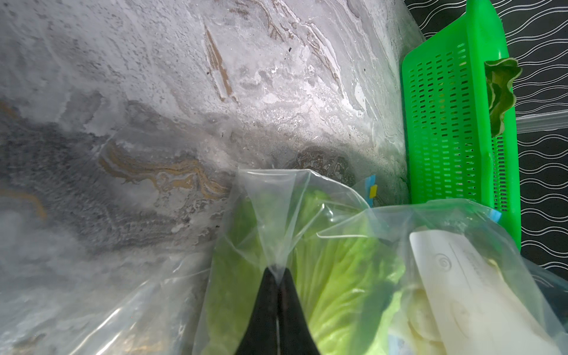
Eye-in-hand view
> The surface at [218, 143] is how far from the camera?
6 in
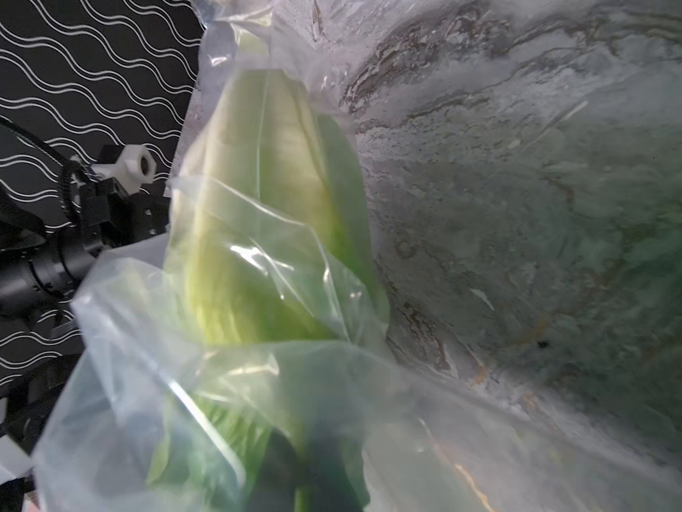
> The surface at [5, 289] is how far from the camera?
8 in
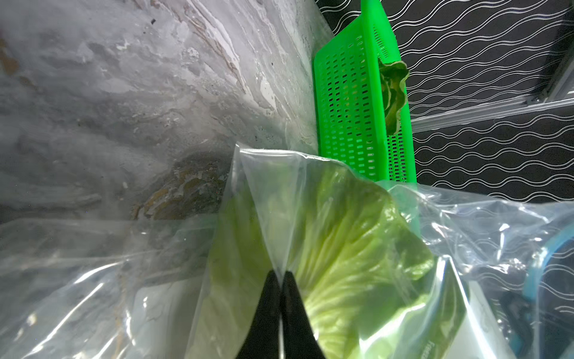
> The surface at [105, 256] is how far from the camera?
4 in
